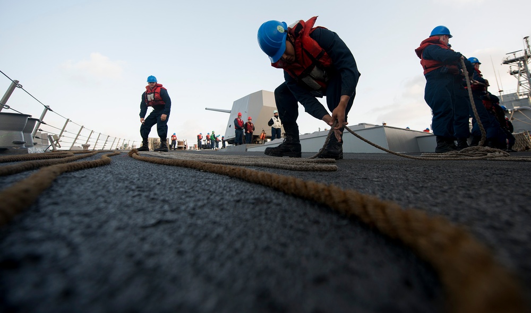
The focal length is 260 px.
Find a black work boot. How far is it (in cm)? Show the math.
Position in the image: (287, 144)
Edges: (276, 156), (298, 126)
Size in the image = √((298 - 276)² + (156 - 126)²) = 37 px
True size ≈ 31.3 cm
Distance = focal length × true size / size in the image = 260 × 31.3 / 37 = 219.9 cm
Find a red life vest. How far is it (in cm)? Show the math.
Position in the image: (307, 57)
Edges: (299, 20), (314, 89)
Size in the image = √((314 - 299)² + (89 - 20)²) = 71 px
True size ≈ 49.5 cm
Distance = focal length × true size / size in the image = 260 × 49.5 / 71 = 181.3 cm
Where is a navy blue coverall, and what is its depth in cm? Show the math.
Position in the image: (333, 89)
Edges: (283, 123), (350, 50)
Size in the image = √((350 - 283)² + (123 - 50)²) = 99 px
True size ≈ 73.3 cm
Distance = focal length × true size / size in the image = 260 × 73.3 / 99 = 192.5 cm
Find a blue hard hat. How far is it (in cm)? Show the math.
Position in the image: (273, 38)
Edges: (273, 20), (273, 62)
Size in the image = 62 - 20 = 42 px
True size ≈ 28.6 cm
Distance = focal length × true size / size in the image = 260 × 28.6 / 42 = 177.0 cm
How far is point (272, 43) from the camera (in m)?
1.737
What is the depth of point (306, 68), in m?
1.821
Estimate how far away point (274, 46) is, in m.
1.741
